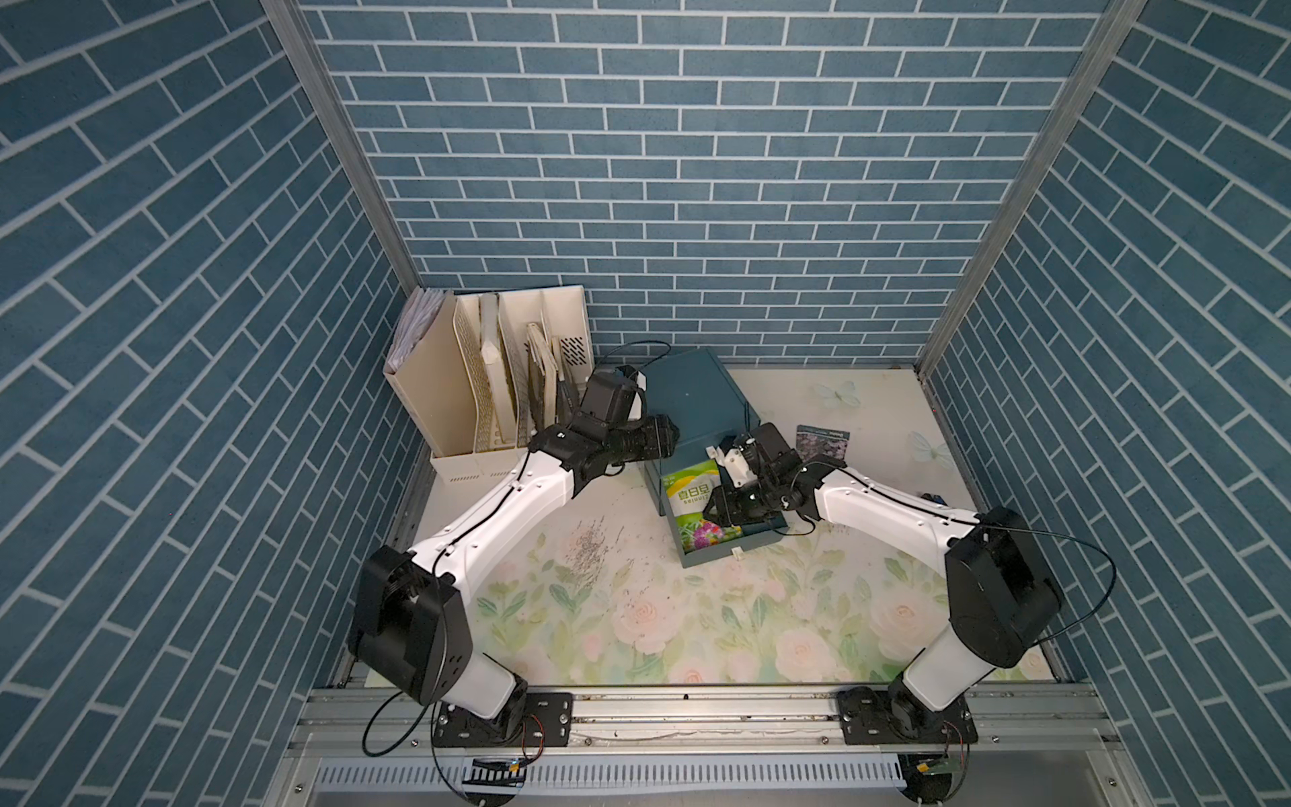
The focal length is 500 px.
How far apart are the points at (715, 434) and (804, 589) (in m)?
0.331
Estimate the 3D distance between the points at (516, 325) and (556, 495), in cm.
60.4
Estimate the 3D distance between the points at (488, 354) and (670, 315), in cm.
43.8
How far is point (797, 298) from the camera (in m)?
1.122
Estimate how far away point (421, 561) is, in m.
0.444
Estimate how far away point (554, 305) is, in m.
1.027
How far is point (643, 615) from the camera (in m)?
0.859
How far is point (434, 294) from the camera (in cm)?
94.5
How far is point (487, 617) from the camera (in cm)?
85.9
